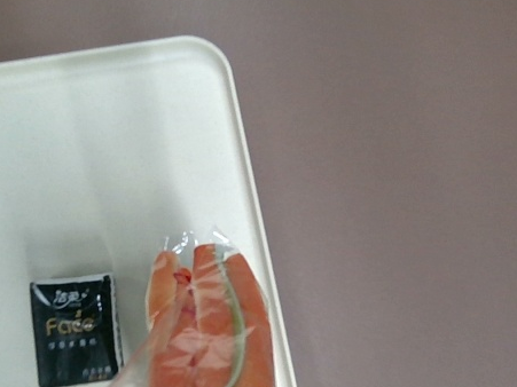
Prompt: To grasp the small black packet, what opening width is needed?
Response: about 53 mm

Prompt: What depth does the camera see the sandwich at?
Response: about 128 mm

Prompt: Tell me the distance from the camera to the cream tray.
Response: about 326 mm

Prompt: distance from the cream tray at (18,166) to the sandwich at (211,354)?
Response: about 270 mm

